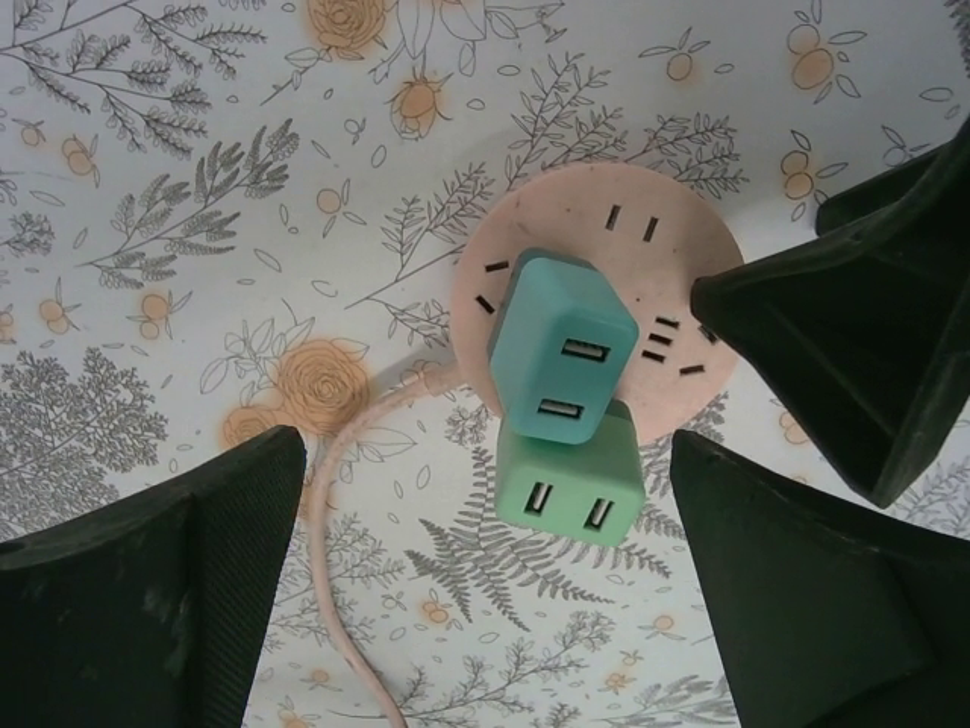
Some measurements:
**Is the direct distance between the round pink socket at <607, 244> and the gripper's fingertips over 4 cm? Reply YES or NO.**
YES

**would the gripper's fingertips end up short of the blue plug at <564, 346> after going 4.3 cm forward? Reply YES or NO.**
NO

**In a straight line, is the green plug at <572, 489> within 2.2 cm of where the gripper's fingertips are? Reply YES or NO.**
NO

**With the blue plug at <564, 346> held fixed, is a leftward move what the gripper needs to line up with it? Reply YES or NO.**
NO

